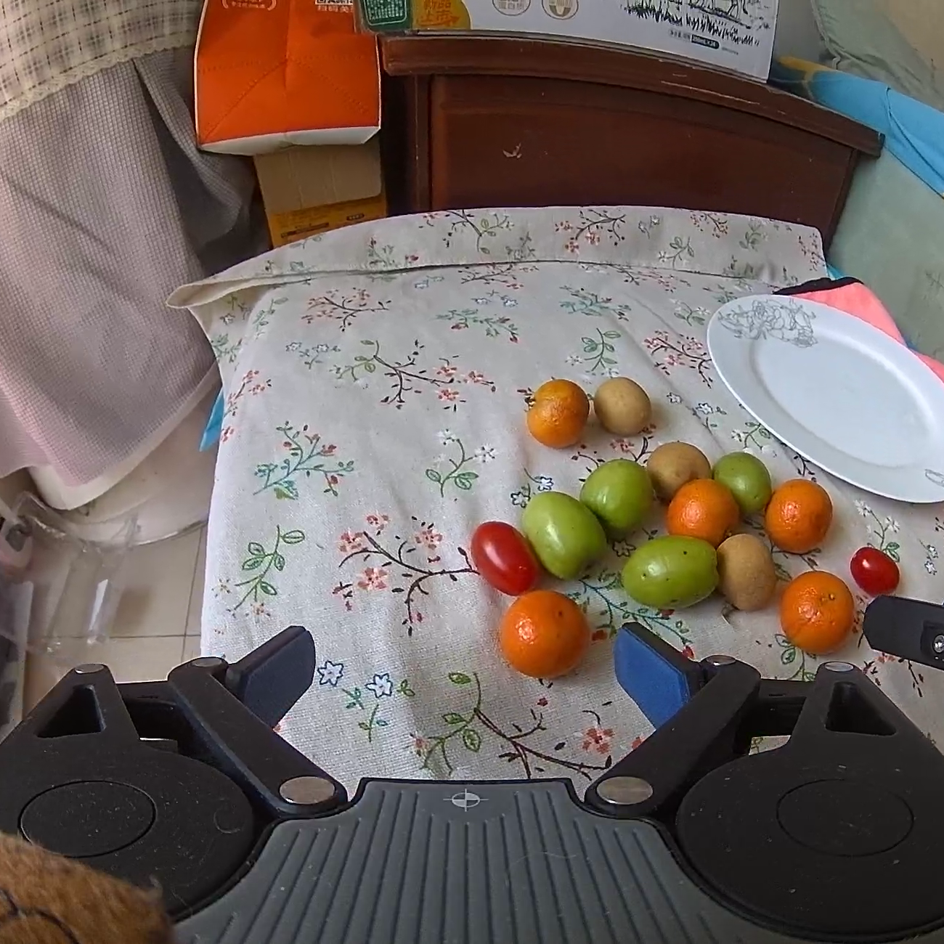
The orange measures 3.0 centimetres across.
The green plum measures 3.4 centimetres across.
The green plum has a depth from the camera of 19.3 centimetres.
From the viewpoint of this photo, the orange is 16.6 centimetres away.
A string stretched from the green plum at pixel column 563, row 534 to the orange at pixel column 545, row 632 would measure 4.1 centimetres.
